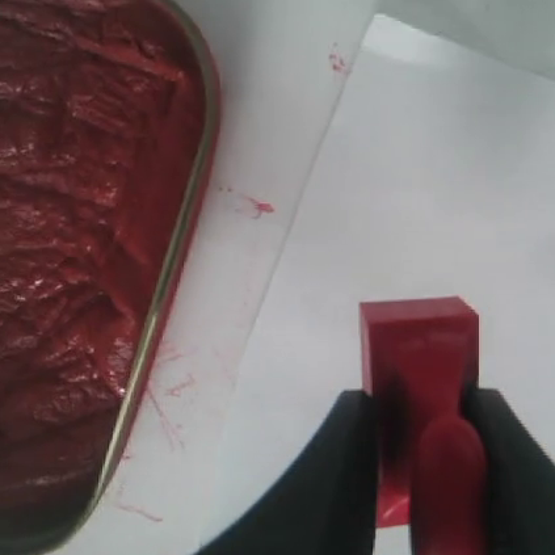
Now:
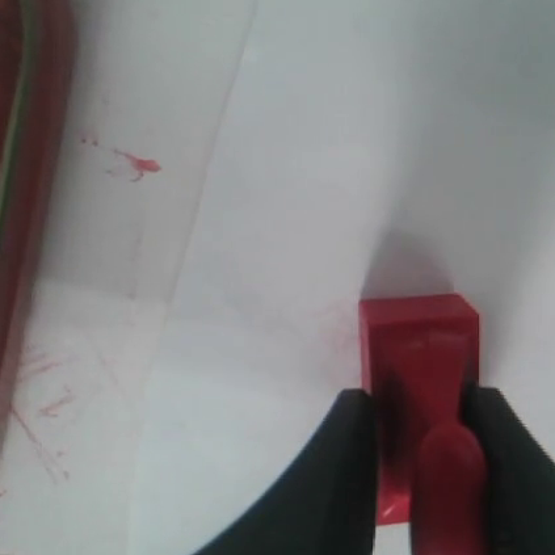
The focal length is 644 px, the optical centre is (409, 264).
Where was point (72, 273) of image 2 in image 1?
[202, 286]
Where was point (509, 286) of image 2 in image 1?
[527, 310]
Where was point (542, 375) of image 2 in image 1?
[552, 383]
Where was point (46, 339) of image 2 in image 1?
[178, 334]
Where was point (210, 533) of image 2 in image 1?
hidden
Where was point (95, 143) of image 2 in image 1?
[227, 191]
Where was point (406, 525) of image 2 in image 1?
on the gripper
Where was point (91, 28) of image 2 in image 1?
[231, 110]
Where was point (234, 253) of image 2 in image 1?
[319, 276]
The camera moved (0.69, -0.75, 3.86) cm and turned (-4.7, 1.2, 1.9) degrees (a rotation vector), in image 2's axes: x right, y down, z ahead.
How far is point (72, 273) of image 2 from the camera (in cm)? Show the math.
Same point in image 1: (202, 286)
Lens distortion: small
With the camera's turn undone = (202, 286) rotated by (4.7, -1.2, -1.9) degrees = (187, 240)
Shift in x = 187 - 72 = 115 px
Pixels from centre = 187 - 409 = -222 px
Depth = (focal length * move right - pixels from centre * move ahead) / shift = (644 * 0.69 - (-222) * 3.86) / 115 = (444.36 - (-856.92)) / 115 = 1301.28 / 115 = 11.3 cm
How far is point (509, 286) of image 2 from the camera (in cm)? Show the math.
Same point in image 1: (527, 310)
Lens distortion: small
With the camera's turn undone = (527, 310) rotated by (4.7, -1.2, -1.9) degrees = (513, 253)
Shift in y = 253 - 286 = -33 px
Pixels from centre = 253 - 264 = -11 px
Depth = (focal length * move down - pixels from centre * move ahead) / shift = (644 * (-0.75) - (-11) * 3.86) / (-33) = (-483 - (-42.46)) / (-33) = -440.54 / (-33) = 13.3 cm
